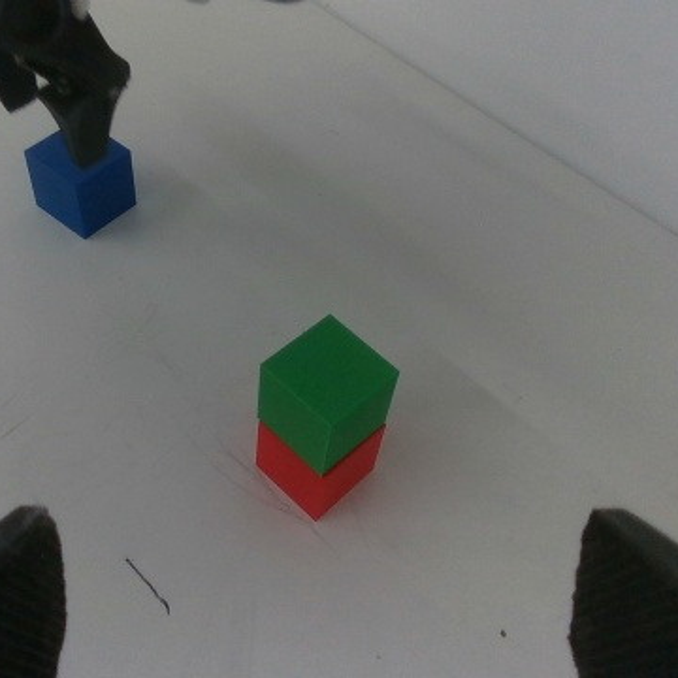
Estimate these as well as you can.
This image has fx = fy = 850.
gap between jaw tips and the green cube located at 326,388 (meters)?
0.293 m in a straight line.
